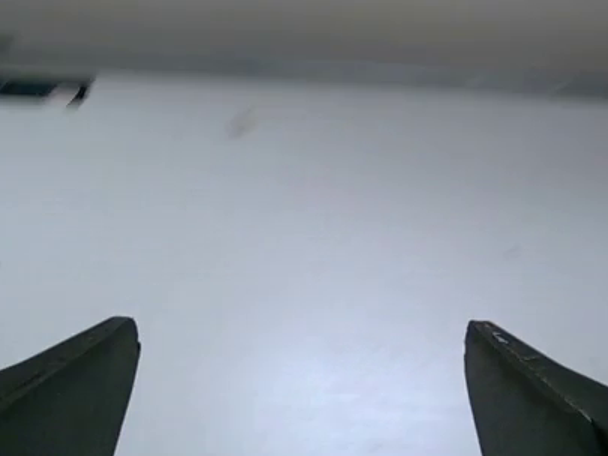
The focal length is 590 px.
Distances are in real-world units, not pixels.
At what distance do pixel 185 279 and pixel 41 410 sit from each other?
1.201ft

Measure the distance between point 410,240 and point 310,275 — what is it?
8.6cm

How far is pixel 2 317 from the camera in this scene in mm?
453

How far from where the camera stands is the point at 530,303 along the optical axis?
0.443 m

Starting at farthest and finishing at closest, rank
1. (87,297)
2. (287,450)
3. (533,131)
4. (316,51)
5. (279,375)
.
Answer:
(316,51) → (533,131) → (87,297) → (279,375) → (287,450)

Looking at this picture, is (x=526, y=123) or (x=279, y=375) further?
(x=526, y=123)

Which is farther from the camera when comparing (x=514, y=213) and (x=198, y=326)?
(x=514, y=213)

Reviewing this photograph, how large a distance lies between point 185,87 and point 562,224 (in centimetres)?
35.7

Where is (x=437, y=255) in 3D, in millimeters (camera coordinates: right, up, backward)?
(106, -22, -466)

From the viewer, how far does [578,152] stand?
1.678 feet

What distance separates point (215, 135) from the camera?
53.3 centimetres

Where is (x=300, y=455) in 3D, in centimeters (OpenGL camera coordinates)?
(-0.2, -15.5, -39.3)

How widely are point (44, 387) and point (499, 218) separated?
43.3 centimetres

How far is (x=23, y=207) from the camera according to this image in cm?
50.2

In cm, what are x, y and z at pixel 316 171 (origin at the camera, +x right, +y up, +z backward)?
(1.1, 4.8, -51.0)

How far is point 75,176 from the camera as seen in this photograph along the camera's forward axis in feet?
1.696

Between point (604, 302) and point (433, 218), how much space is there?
0.146m

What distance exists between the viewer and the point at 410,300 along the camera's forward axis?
0.447 m

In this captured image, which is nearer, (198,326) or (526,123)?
(198,326)

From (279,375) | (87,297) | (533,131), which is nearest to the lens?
(279,375)

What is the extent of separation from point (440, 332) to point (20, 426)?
0.374 m

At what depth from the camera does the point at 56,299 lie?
0.459 m

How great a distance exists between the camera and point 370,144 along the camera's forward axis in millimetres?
522
